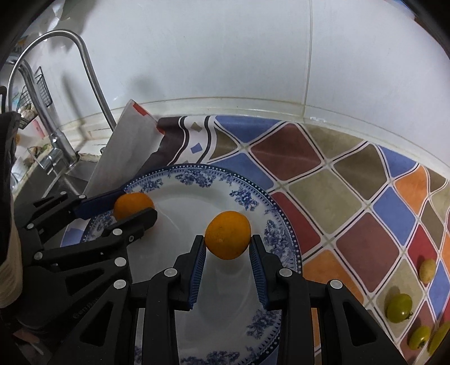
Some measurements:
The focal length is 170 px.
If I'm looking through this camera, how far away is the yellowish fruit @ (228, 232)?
~10.4cm.
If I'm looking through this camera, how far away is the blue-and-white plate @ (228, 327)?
~9.6cm.
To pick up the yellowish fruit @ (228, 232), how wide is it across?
~2.9cm.
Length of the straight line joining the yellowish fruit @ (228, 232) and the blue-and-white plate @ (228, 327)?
~7.1cm.
